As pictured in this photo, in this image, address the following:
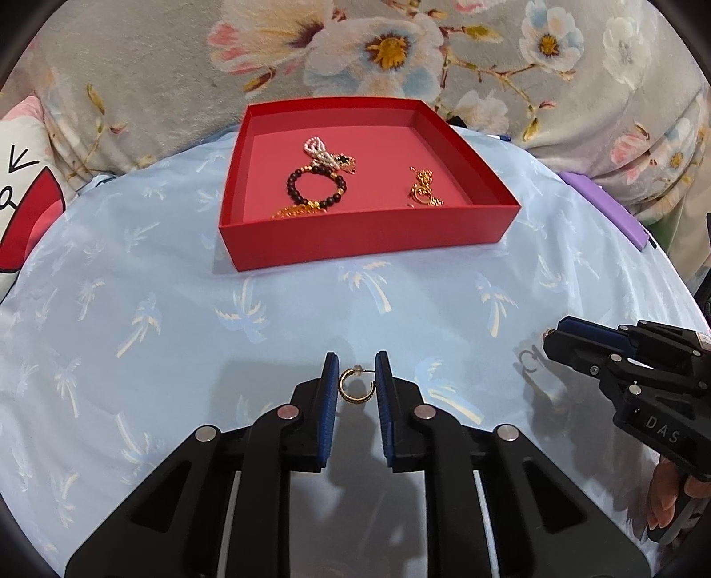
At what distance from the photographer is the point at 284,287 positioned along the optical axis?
0.19 meters

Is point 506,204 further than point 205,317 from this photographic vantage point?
Yes

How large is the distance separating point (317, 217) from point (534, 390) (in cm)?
18.0

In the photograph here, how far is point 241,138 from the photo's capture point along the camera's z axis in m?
0.24

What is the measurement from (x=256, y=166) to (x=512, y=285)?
28.6 cm

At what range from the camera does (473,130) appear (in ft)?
1.40

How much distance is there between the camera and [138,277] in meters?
0.18

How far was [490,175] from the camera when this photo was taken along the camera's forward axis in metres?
0.23

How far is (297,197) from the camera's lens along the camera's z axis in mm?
239

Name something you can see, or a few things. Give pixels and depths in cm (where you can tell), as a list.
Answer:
- gold hoop earring [353,386]
- blue palm-print cloth [177,311]: 16.5 cm
- gold chain [422,189]
- red tray [369,235]: 19.4 cm

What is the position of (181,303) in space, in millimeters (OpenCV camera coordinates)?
(-126, 11, 170)

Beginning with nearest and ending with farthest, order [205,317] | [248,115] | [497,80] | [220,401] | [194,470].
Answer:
[194,470] → [220,401] → [205,317] → [248,115] → [497,80]

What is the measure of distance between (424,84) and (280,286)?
40.9 centimetres

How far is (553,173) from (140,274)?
65.9 cm

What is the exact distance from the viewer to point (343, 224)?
178 mm

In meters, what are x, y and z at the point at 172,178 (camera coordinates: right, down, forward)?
(-0.241, -0.145, 0.280)

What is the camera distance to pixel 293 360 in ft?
0.49

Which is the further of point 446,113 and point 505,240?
point 446,113
